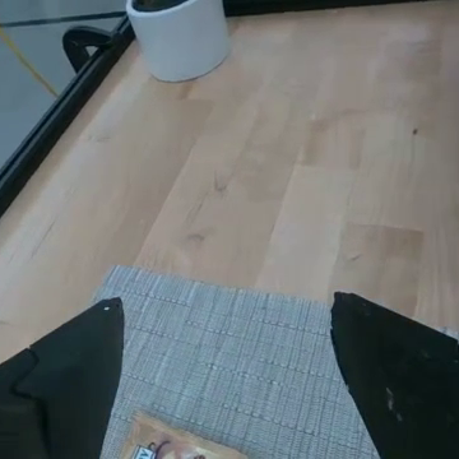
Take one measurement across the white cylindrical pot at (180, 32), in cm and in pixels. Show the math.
Actual span ≈ 9.3 cm
Opposite edges: (138, 40), (228, 40)
Span in the image = 228 − 138 = 90 px
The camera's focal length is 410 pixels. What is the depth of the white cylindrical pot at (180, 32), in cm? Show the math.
Depth = focal length × actual span / span in the image = 410 × 9.3 / 90 = 42.4 cm
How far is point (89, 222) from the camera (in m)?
0.347
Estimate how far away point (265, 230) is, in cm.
29.3
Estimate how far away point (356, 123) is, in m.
0.330
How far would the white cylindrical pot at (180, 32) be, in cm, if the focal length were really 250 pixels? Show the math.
Depth = focal length × actual span / span in the image = 250 × 9.3 / 90 = 25.8 cm
